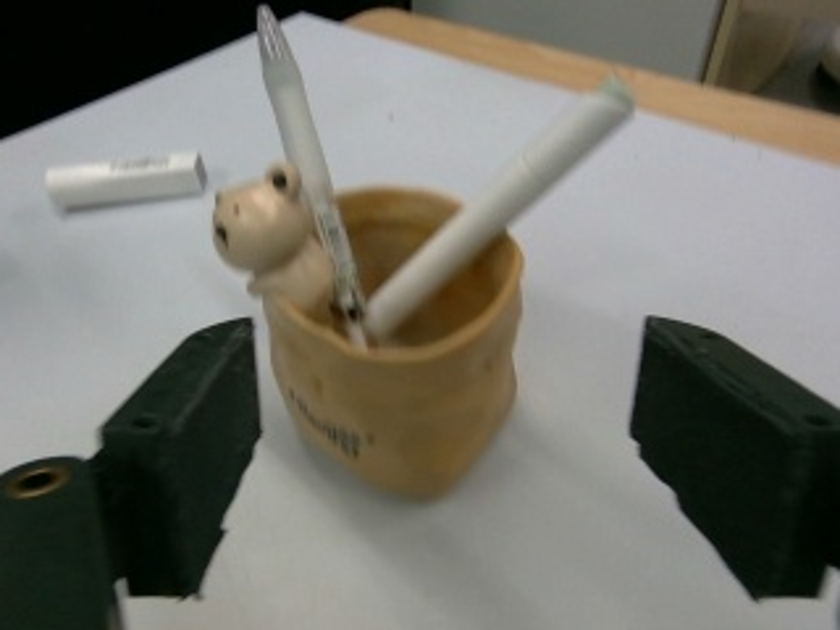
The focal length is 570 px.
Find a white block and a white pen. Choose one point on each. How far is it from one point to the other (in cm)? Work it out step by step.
White block: at (124, 179), depth ≈ 32.9 cm
White pen: at (502, 198), depth ≈ 14.9 cm
Offset across the image ≈ 19.1 cm
Depth offset = 32.9 - 14.9 = 18.0 cm
Distance = √(offset across the image² + depth offset²) = √(19.1² + 18.0²) = 26.2 cm
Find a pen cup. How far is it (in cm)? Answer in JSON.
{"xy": [405, 381], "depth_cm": 14.3}
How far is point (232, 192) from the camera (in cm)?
14.9
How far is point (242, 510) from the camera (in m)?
0.197
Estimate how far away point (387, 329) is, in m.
0.171
